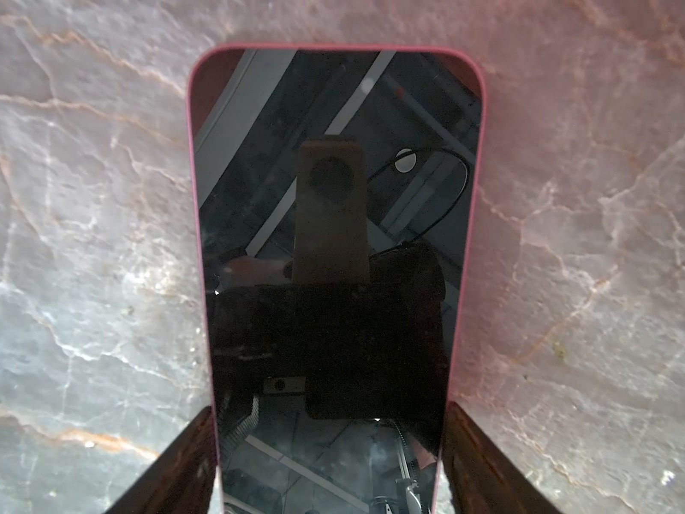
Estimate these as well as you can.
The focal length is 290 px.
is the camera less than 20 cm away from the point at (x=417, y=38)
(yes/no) yes
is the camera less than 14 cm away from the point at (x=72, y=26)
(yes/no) yes
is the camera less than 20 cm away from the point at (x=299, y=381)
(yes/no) yes
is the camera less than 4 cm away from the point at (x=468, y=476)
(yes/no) no
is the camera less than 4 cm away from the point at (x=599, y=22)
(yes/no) no
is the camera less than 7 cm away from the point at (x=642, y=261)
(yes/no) no
